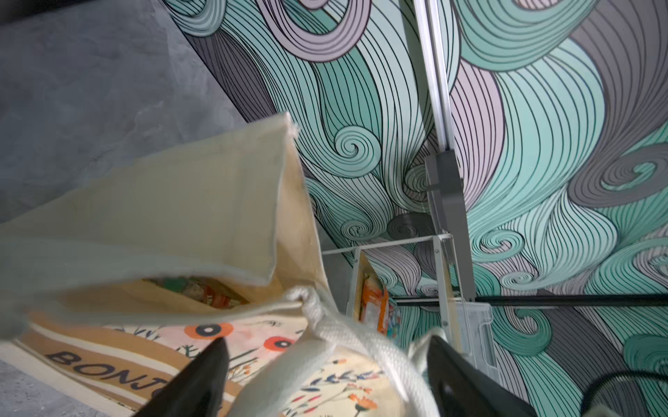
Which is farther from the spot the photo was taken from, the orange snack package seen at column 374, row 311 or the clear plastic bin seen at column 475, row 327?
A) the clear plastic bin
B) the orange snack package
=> A
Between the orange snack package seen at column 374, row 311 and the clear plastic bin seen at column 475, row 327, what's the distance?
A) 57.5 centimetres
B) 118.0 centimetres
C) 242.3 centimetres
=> A
